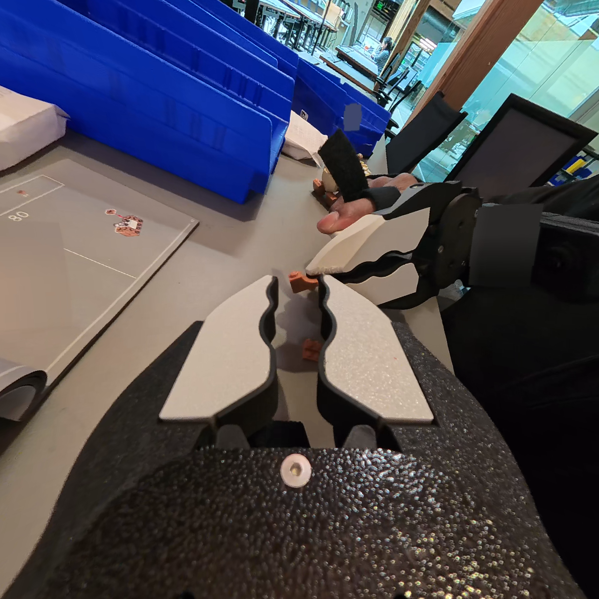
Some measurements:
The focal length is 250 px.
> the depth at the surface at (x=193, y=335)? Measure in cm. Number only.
8.7
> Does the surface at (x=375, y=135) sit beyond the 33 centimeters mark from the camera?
Yes
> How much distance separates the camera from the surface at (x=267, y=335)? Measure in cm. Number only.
10.3
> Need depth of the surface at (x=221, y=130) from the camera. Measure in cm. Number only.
24.1
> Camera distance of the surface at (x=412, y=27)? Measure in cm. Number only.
402.8
